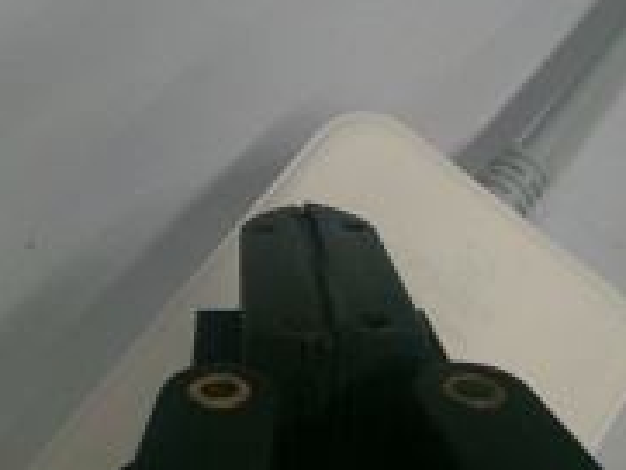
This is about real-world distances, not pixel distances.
The vector from the spot at (x=1, y=50) to the spot at (x=136, y=433) has a length of 3.6 inches.
The spot at (x=212, y=46) and the spot at (x=67, y=454) sit about 3.8 inches from each other.
For the spot at (x=136, y=433) versus the spot at (x=36, y=357), closer to the camera is the spot at (x=136, y=433).
The camera is separated from the spot at (x=1, y=50) by 6.3 inches.
